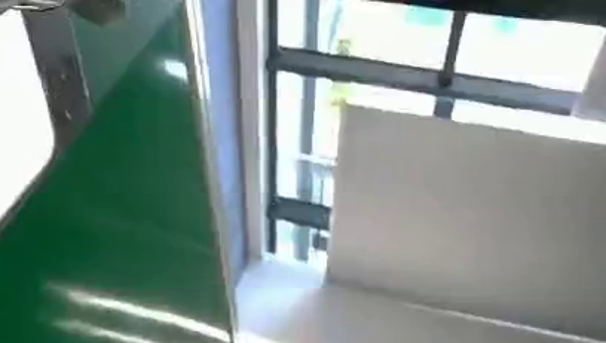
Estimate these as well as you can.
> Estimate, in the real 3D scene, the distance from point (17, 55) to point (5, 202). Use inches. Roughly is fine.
3 in.
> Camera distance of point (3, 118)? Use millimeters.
335 mm.
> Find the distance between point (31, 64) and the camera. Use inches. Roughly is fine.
14 in.
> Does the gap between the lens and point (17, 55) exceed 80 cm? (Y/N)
N.
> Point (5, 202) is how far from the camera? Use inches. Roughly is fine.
14 in.
